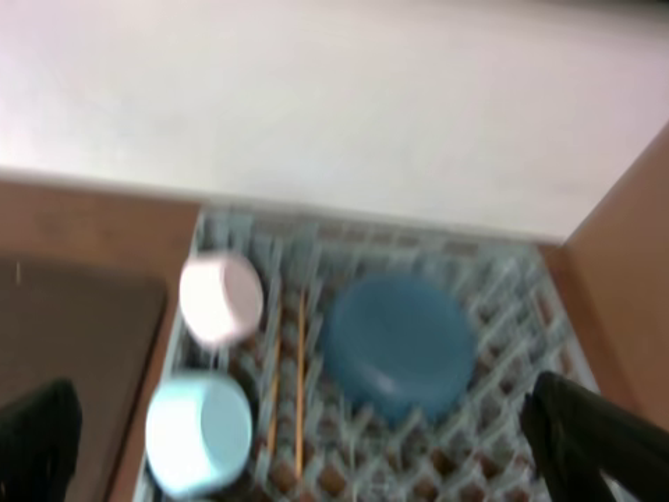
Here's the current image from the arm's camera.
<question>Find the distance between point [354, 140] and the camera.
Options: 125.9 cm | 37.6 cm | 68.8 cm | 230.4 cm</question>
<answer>68.8 cm</answer>
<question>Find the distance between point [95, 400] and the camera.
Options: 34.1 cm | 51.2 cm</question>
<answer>51.2 cm</answer>
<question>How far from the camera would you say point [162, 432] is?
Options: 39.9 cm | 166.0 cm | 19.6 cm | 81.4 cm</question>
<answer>39.9 cm</answer>
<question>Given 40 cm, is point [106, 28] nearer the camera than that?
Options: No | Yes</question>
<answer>No</answer>
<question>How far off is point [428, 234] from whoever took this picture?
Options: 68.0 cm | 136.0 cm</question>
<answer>68.0 cm</answer>
